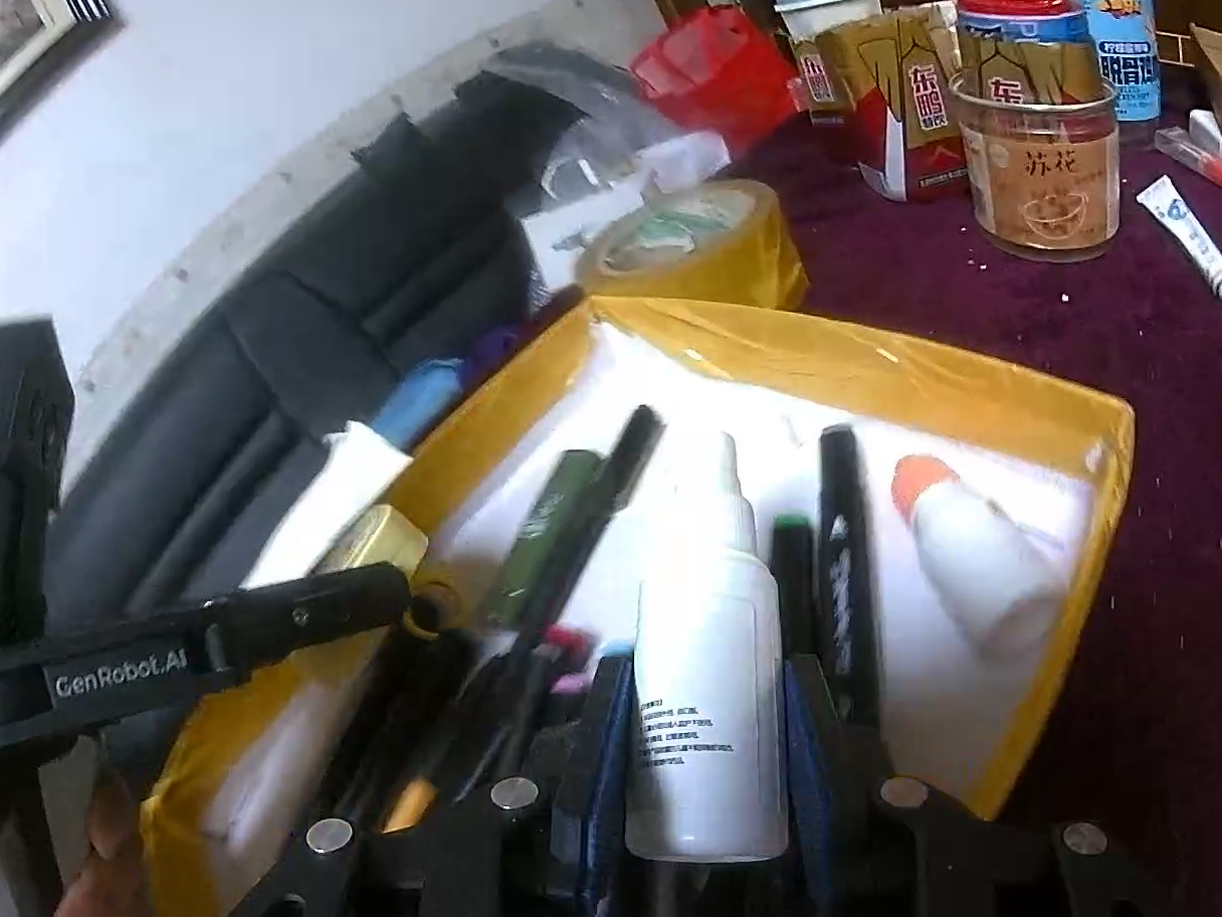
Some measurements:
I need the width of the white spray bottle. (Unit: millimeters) 28 mm
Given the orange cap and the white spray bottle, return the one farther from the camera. the orange cap
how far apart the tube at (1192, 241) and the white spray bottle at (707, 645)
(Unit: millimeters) 303 mm
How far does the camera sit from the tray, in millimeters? 115 mm
